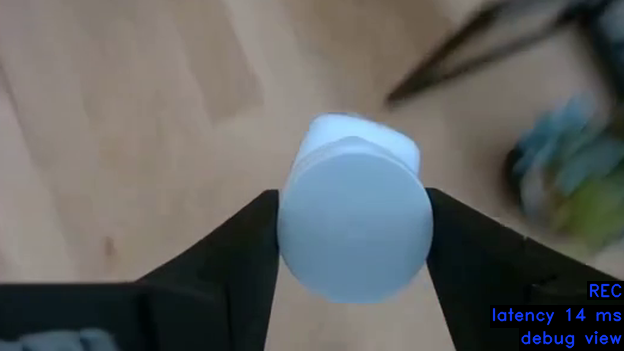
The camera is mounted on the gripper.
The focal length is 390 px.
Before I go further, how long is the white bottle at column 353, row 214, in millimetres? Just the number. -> 52
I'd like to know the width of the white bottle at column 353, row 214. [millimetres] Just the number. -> 36
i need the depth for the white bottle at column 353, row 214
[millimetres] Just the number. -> 91
